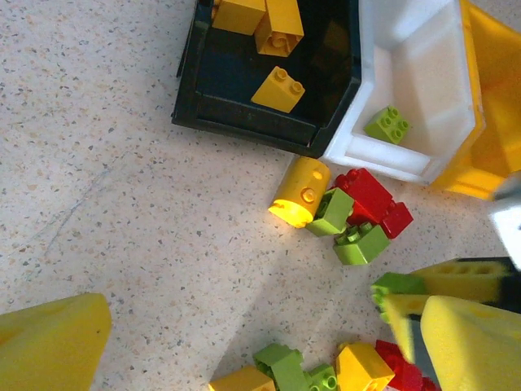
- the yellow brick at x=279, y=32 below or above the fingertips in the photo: above
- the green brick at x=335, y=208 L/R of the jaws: right
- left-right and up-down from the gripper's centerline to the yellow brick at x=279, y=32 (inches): 0 to the right, 3 up
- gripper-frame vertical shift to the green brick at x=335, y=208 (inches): 2 down
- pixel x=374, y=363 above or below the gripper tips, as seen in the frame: below
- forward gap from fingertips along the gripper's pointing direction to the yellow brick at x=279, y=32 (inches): 9
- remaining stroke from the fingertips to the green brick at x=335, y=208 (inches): 6
